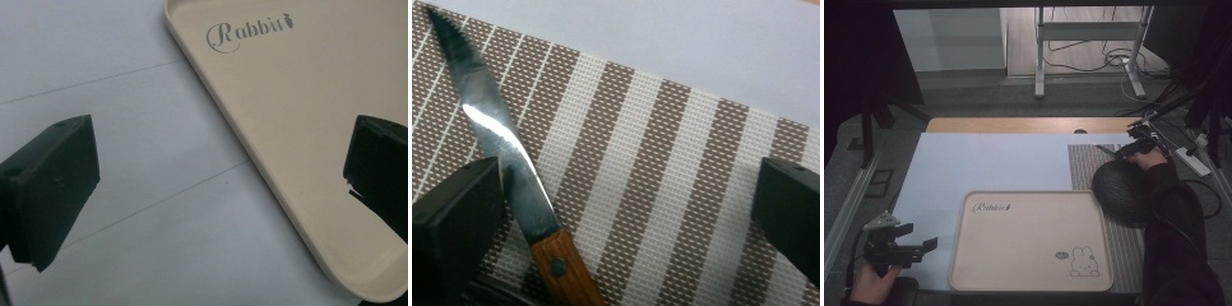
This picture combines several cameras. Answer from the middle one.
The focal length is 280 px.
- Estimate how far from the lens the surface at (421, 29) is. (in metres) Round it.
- roughly 0.11 m
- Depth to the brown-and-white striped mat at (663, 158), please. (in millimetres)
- roughly 102 mm
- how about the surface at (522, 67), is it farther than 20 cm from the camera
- no
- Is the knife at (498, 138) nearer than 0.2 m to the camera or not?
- yes
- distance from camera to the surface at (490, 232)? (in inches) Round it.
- roughly 3 in
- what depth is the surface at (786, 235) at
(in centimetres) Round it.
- roughly 8 cm
